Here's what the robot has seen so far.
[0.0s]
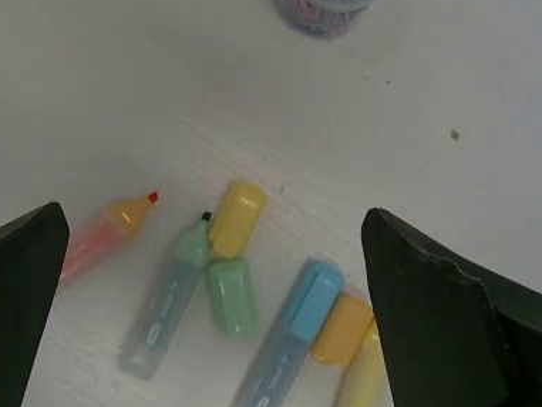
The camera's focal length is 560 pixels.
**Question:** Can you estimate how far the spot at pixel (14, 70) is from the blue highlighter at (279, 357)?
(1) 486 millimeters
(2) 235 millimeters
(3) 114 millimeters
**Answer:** (2)

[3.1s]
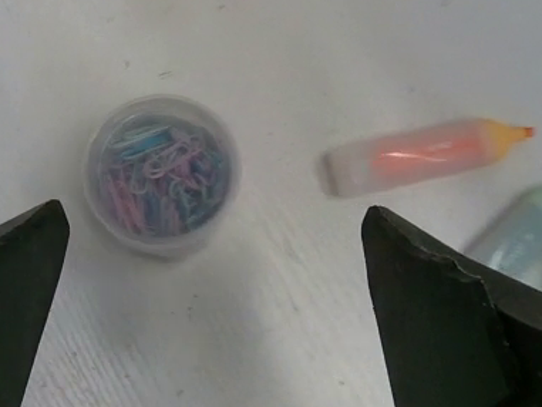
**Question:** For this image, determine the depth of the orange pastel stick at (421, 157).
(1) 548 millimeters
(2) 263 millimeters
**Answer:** (2)

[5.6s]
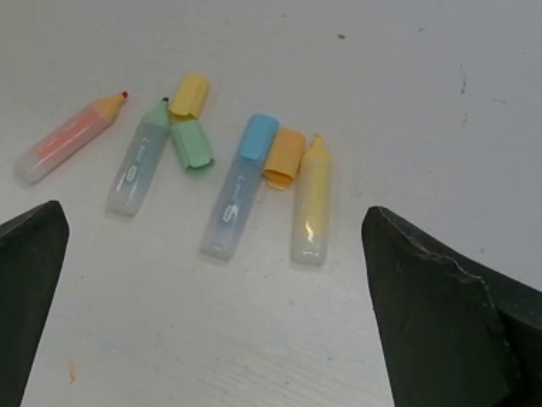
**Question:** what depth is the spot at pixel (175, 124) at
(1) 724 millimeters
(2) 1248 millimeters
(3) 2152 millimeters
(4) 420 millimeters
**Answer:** (4)

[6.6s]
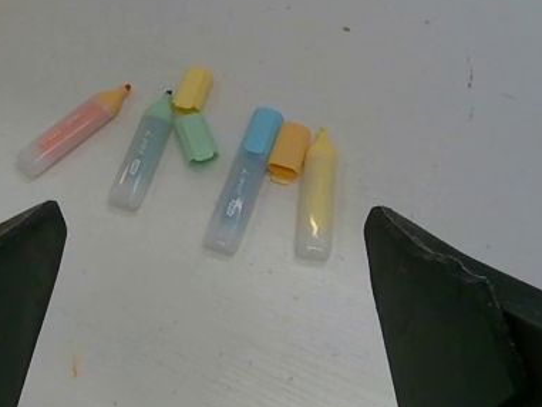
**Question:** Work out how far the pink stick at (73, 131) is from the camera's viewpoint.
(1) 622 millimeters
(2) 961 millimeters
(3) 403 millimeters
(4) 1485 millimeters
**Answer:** (3)

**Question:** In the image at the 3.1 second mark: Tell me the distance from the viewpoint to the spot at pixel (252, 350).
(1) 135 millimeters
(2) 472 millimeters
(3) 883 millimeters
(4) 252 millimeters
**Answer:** (4)

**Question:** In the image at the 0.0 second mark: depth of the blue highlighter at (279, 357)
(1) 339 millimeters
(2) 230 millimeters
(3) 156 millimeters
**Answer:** (1)

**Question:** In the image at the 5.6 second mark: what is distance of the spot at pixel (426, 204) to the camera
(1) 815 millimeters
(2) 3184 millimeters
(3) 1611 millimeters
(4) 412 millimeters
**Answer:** (4)

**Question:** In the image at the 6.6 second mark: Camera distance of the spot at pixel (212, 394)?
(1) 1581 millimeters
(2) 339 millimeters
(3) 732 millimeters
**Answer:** (2)

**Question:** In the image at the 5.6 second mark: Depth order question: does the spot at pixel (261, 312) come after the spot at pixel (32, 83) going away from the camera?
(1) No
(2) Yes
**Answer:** (1)

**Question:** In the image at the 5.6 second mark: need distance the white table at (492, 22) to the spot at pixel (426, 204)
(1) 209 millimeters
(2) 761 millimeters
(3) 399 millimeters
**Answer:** (1)

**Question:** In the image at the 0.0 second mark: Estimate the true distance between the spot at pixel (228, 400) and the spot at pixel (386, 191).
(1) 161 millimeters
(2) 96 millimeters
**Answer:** (1)

